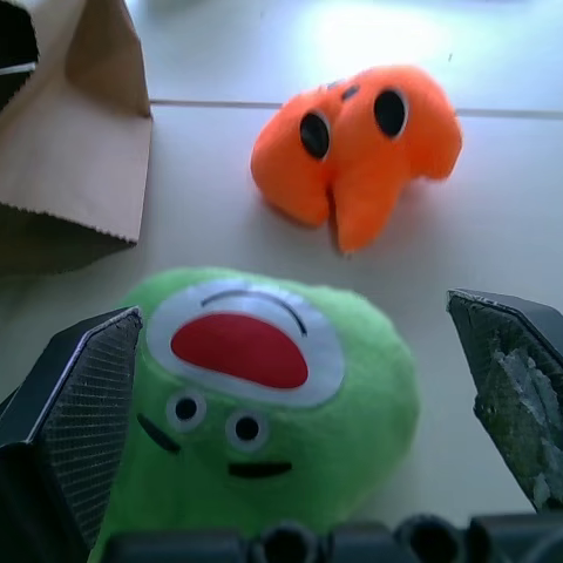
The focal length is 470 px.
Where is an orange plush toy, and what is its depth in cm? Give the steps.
Pixel: (360, 147)
Opposite edges: (281, 211), (436, 82)
Size in pixels = √((436 - 281)² + (211 - 82)²) = 202 px
Actual size ≈ 8.5 cm
Depth = focal length × actual size / size in pixels = 470 × 8.5 / 202 = 19.8 cm
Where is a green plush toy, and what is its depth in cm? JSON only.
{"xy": [260, 411], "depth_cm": 11.1}
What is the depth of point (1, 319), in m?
0.176
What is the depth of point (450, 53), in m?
0.290
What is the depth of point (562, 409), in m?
0.065
